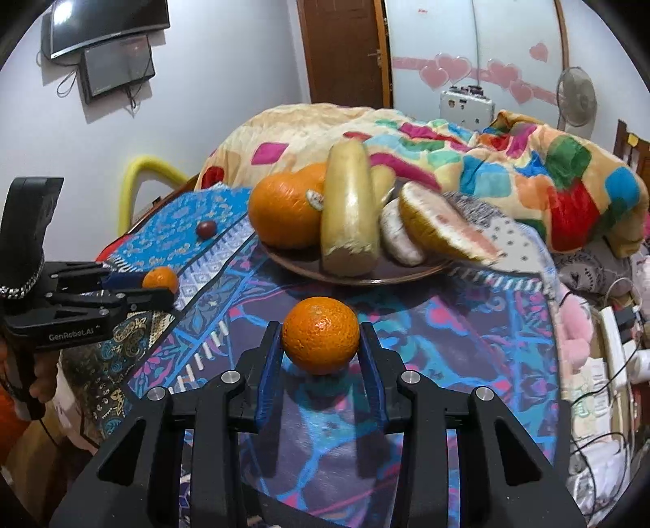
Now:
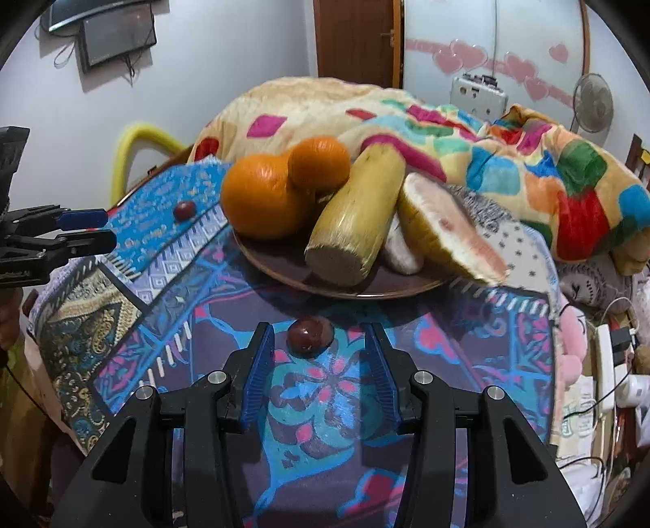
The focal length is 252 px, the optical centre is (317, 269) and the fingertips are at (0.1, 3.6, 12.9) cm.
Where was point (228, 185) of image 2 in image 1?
[255, 201]
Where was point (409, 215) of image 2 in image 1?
[409, 215]
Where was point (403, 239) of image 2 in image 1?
[407, 237]
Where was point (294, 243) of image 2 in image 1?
[315, 248]
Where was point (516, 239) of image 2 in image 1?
[507, 231]
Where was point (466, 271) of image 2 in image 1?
[462, 253]
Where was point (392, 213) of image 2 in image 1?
[395, 216]
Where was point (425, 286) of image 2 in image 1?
[429, 270]
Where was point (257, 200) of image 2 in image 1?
[281, 214]
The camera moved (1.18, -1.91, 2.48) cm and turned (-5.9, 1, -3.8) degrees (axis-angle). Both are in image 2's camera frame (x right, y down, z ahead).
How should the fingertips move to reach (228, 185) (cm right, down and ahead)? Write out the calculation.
Same point in image 1: (255, 201)
Lens distortion: too large to triangulate
Estimated depth ≈ 15.0 cm
Right of the camera ≈ -5.8 cm
Down from the camera ≈ -5.5 cm
From the fingertips = (right, down, depth) - fingertips = (-5.8, -5.5, 15.0) - (0.1, 3.6, 12.9) = (-5.9, -9.1, 2.1) cm
Between the fingers? no
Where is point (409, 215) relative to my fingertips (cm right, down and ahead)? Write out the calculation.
Same point in image 1: (409, 215)
Lens distortion: small
Corrected for the turn = (409, 215) rotated by (5.9, -1, 3.8) degrees = (411, 194)
Shift in y = 194 - 215 = -21 px
Pixels from centre = 194 - 269 = -75 px
Depth = (focal length * move down - pixels from centre * move ahead) / shift = (252 * (-1.91) - (-75) * 2.48) / (-21) = (-481.32 - (-186)) / (-21) = -295.32 / (-21) = 14.1 cm
Right of the camera ≈ 5.4 cm
Down from the camera ≈ -3.2 cm
From the fingertips = (right, down, depth) - fingertips = (5.4, -3.2, 14.1) - (0.1, 3.6, 12.9) = (5.3, -6.8, 1.2) cm
Between the fingers? no
